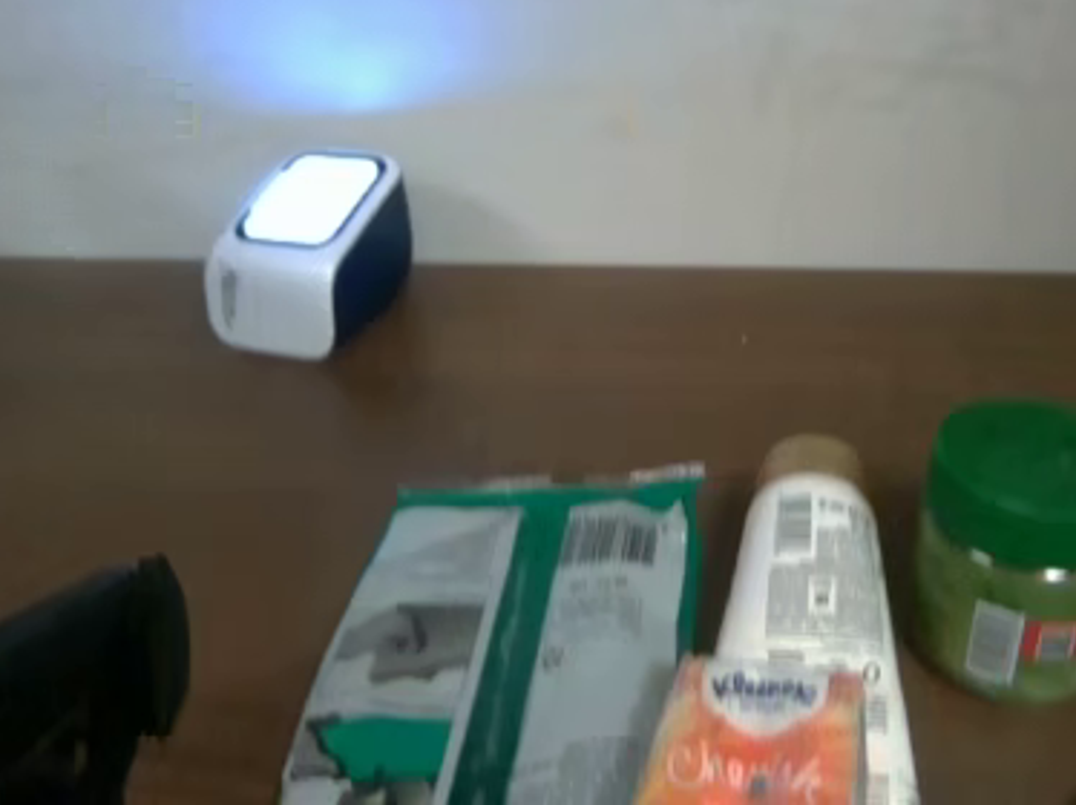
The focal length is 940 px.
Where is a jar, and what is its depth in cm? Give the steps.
Location: (1040, 490)
Edges: (996, 695), (1054, 405)
Apparent span = √((1054 − 996)² + (695 − 405)²) = 296 px
Real span ≈ 9.9 cm
Depth = focal length × real span ÷ apparent span = 940 × 9.9 ÷ 296 = 31.4 cm
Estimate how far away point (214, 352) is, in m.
0.56
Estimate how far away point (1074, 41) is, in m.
0.55
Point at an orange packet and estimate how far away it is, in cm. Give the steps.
Location: (758, 743)
Edges: (657, 731), (861, 731)
Apparent span = 861 − 657 = 204 px
Real span ≈ 5.4 cm
Depth = focal length × real span ÷ apparent span = 940 × 5.4 ÷ 204 = 24.9 cm
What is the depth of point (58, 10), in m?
0.62
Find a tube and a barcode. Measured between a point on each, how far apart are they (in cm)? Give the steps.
Tube: at (809, 599), depth ≈ 30.6 cm
Barcode: at (605, 541), depth ≈ 36.1 cm
Gap across the image ≈ 6.8 cm
Depth gap = 36.1 − 30.6 = 5.5 cm
Straight-line distance = √(gap across the image² + depth gap²) = √(6.8² + 5.5²) = 8.7 cm
